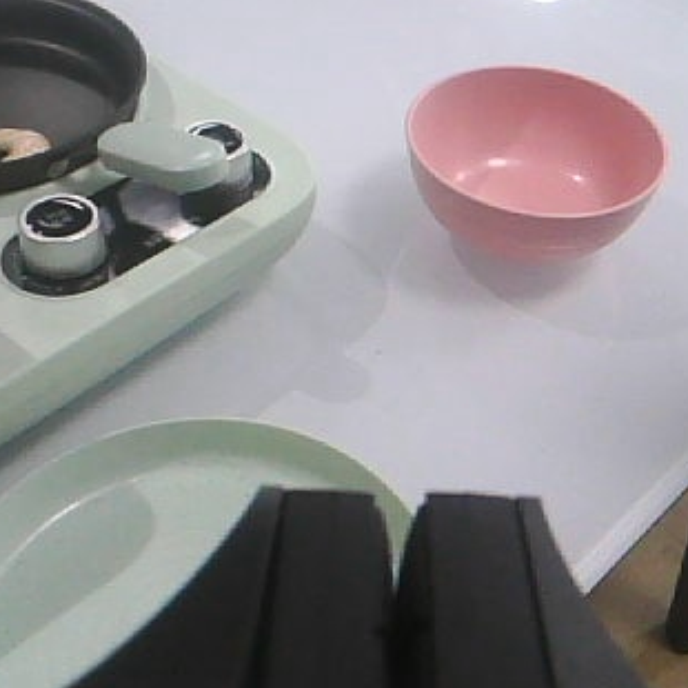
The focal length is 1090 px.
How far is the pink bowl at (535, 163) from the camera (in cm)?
56.9
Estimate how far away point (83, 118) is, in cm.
54.1
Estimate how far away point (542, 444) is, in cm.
48.9
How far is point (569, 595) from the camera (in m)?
0.095
